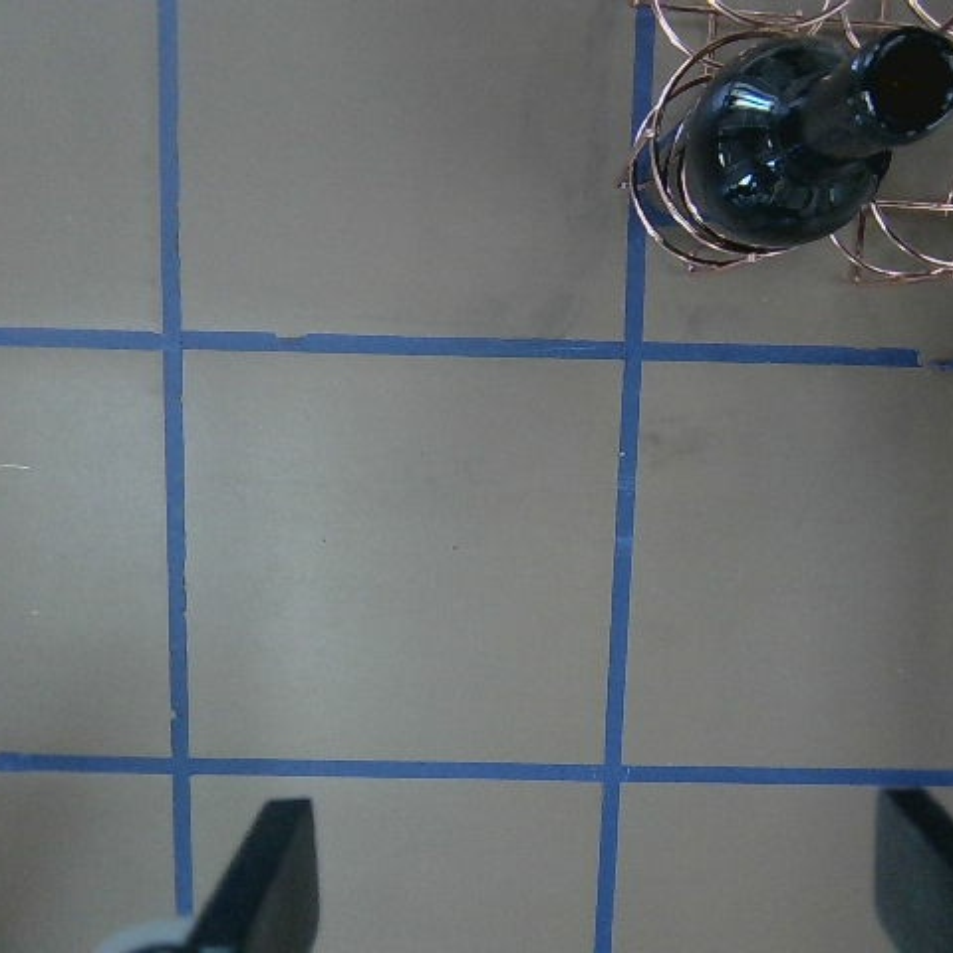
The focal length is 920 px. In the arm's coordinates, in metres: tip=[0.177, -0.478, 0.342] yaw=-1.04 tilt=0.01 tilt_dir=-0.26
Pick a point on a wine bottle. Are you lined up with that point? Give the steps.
Wine bottle: pixel (791, 134)
Where the gripper would land: (540, 528)
Offset right in the picture ~ 0.076 m
Offset up in the picture ~ 0.154 m
Picture right, in the arm's axes = (cos(yaw), sin(yaw)) = (cos(-1.04), sin(-1.04)) = (0.506, -0.862)
Picture up, in the arm's axes = (-sin(yaw), cos(yaw)) = (0.862, 0.506)
Move = offset right * picture right + offset up * picture up = 0.076 * (0.506, -0.862) + 0.154 * (0.862, 0.506) = (0.171, 0.012) m
New position = tip + move = (0.177, -0.478) + (0.171, 0.012) = (0.348, -0.466) m
Distance to move = sqrt(0.171**2 + 0.012**2) = 0.171 m
Lined up (within 0.02 m)? 0.171 >= 0.02, so no
